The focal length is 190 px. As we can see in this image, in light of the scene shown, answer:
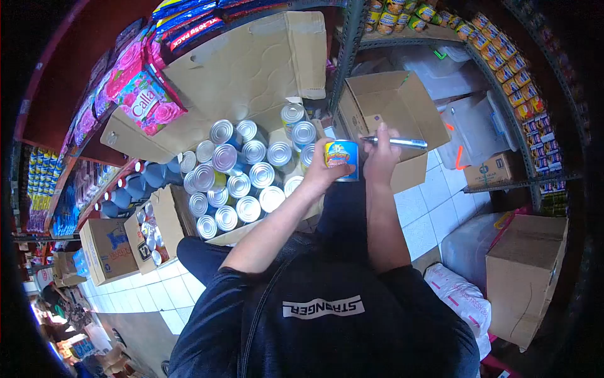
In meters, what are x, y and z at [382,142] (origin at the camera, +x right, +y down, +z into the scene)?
(0.137, -0.083, 0.311)

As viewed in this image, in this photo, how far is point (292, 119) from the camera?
0.56m

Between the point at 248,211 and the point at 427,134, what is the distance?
0.71 m

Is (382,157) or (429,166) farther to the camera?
(429,166)

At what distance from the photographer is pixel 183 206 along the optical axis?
2.368 feet

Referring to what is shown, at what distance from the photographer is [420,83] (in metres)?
0.52

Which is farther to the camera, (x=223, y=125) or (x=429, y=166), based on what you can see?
(x=429, y=166)

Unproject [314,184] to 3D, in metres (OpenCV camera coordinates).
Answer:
(0.018, -0.011, 0.357)

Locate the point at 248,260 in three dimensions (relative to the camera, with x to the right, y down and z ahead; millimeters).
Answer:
(-96, 120, 304)

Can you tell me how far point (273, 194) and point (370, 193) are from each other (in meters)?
0.27

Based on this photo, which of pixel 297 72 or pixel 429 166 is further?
pixel 429 166

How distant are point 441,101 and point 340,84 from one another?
535 mm

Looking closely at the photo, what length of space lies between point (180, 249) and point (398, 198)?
95.3 centimetres

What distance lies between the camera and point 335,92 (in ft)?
2.14

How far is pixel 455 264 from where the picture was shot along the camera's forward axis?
686 mm

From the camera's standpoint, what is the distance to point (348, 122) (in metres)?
0.65

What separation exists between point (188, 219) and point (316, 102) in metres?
0.72

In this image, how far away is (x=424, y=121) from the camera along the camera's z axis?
612mm

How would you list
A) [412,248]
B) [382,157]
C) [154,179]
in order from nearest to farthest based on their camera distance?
[382,157]
[154,179]
[412,248]

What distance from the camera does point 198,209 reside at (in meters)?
0.53

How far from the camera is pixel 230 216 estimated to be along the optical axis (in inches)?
20.68

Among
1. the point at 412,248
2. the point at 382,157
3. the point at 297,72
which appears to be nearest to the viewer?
the point at 382,157

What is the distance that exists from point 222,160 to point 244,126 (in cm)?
14.3
